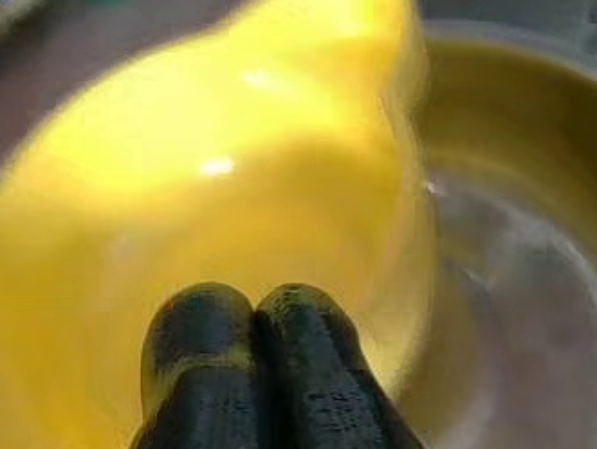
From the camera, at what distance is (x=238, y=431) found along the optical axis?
0.06 m

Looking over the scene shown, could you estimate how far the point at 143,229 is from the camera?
0.20 metres

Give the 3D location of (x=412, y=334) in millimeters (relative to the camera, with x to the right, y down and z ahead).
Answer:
(22, 23, 148)

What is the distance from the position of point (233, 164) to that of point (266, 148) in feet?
0.03

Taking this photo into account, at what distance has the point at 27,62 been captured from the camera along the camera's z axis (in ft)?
1.02

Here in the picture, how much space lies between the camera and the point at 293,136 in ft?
0.62

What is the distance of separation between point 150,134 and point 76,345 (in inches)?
2.39

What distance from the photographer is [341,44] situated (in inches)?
6.60

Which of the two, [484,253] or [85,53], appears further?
[85,53]

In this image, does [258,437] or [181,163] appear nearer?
[258,437]

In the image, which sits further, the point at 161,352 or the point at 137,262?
the point at 137,262

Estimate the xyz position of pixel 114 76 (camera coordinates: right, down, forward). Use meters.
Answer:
(-0.048, -0.038, 0.186)

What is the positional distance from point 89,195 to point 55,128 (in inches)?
0.78

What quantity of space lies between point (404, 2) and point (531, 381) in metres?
0.09

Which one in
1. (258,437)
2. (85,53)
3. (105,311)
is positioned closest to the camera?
(258,437)

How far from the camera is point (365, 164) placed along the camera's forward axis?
17.9 centimetres

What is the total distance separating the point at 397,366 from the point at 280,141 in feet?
0.23

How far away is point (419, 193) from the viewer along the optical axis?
0.458 feet

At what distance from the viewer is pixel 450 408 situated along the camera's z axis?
0.534 feet

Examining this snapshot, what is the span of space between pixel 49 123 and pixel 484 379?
125 millimetres

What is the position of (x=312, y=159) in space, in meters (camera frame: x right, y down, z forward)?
(0.003, -0.016, 0.188)

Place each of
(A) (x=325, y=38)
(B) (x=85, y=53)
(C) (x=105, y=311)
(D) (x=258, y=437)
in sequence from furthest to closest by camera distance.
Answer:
(B) (x=85, y=53), (C) (x=105, y=311), (A) (x=325, y=38), (D) (x=258, y=437)

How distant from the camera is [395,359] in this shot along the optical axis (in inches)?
5.69
